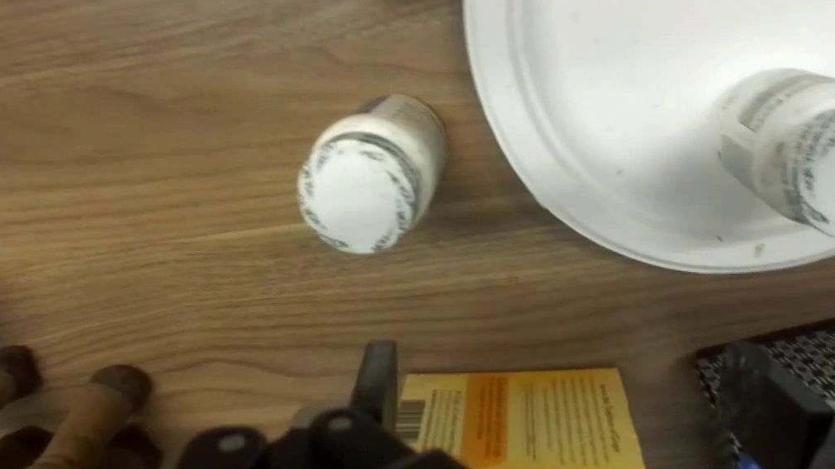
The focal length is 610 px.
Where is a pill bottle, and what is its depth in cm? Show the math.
Position in the image: (373, 174)
Endpoints: (329, 126), (420, 217)
Size in the image = sqrt((420 - 329)^2 + (217 - 126)^2) = 129 px
True size: about 4.5 cm
Distance from the camera = focal length * true size / size in the image = 610 * 4.5 / 129 = 21.3 cm
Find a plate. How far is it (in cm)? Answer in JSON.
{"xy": [617, 28], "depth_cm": 24.6}
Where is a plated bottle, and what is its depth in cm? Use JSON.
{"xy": [815, 153], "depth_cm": 18.1}
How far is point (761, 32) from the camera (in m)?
0.241
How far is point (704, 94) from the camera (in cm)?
25.3
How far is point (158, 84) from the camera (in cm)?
27.8
